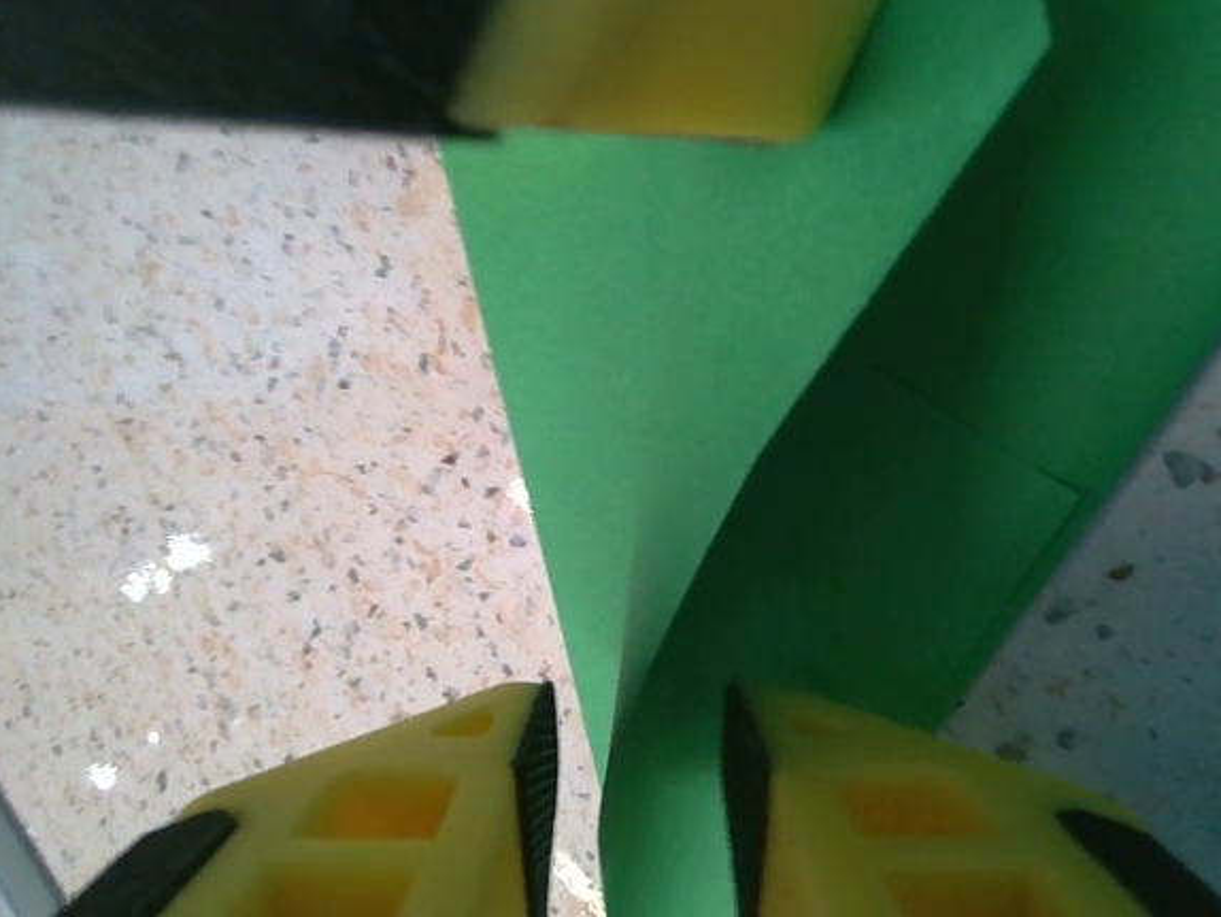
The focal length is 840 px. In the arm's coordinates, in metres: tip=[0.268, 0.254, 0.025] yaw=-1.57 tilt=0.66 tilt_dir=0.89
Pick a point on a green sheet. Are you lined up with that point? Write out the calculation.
Green sheet: pixel (1096, 220)
Where the gripper would land if lowered straight down: (656, 712)
Error right in the image ≈ 0.043 m
Error up in the image ≈ 0.054 m
Image right, in the arm's axes = (cos(yaw), sin(yaw)) = (cos(-1.57), sin(-1.57)) = (0.001, -1.000)
Image up, in the arm's axes = (-sin(yaw), cos(yaw)) = (1.000, 0.001)
Move = error right · image right + error up · image up = 0.043 · (0.001, -1.000) + 0.054 · (1.000, 0.001) = (0.054, -0.043) m
Goal = tip + move = (0.268, 0.254) + (0.054, -0.043) = (0.322, 0.211) m
Length of the move = √(0.054² + (-0.043)²) = 0.069 m
Lined up (within 0.02 m)? 0.069 ≥ 0.02, so no
